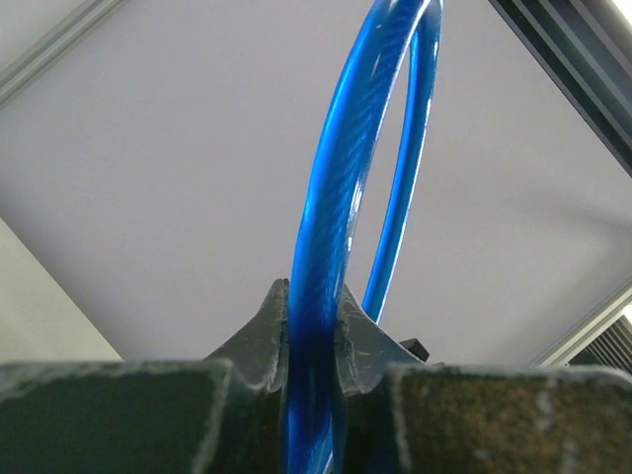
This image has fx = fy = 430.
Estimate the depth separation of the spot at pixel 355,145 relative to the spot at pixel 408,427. Approx. 5.2cm.
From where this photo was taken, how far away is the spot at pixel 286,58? Approx. 78.4cm.
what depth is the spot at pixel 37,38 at Approx. 73.6cm.
